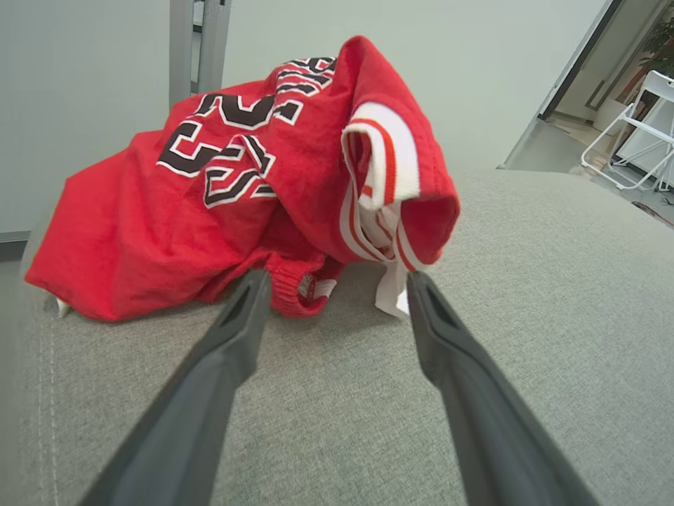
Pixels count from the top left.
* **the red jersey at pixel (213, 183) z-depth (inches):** 7.7
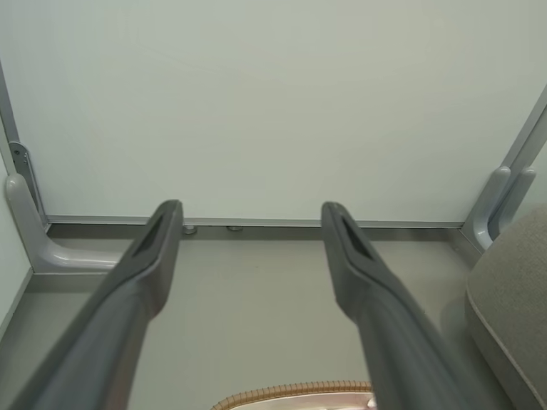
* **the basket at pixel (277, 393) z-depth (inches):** 15.7
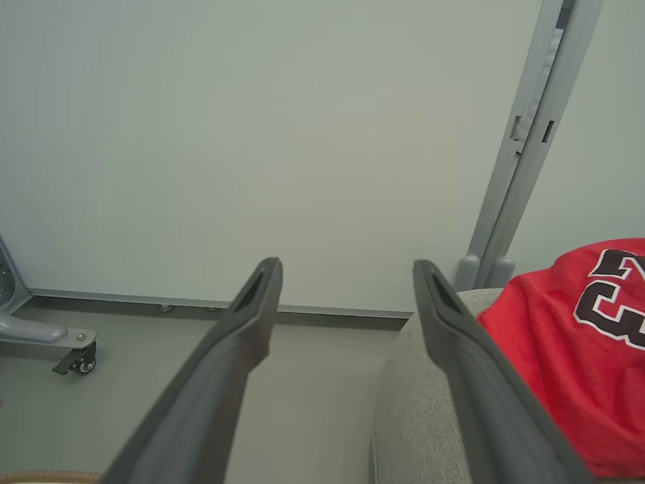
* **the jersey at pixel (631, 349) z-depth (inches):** 8.3
